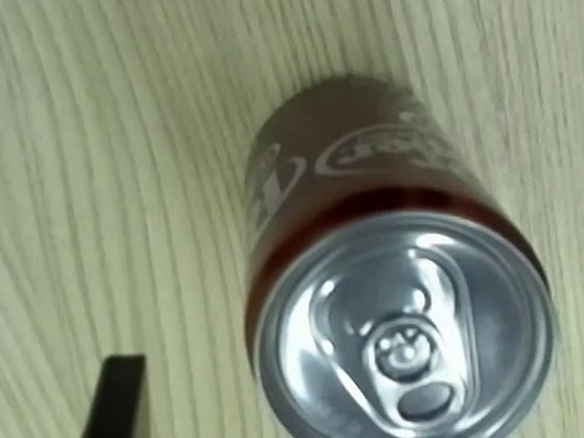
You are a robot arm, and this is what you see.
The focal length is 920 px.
Roughly how far is point x=168, y=123 from the Dr Pepper can at pixel x=398, y=275 in the actual scene? [m] Answer in JSON. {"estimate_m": 0.114}
Roughly how far is point x=514, y=195 from point x=63, y=247 in the actual scene? [m] Answer in JSON. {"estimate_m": 0.130}
Roughly how far is point x=361, y=395 from point x=268, y=22 in the actual scene? [m] Answer in JSON. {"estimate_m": 0.117}
Roughly how far is point x=331, y=0 from point x=512, y=410 in the actual scene? [m] Answer in JSON. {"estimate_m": 0.123}
camera distance: the Dr Pepper can at pixel x=398, y=275 less than point x=514, y=195? Answer in JSON. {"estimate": true}
Distance of point x=168, y=123 from the lens? [m] Answer in JSON. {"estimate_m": 0.255}
Which of these is closer to the viewer: point x=63, y=247 or point x=512, y=410? Answer in JSON. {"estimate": "point x=512, y=410"}
what depth is point x=331, y=0 at
[m] Answer in JSON. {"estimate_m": 0.246}
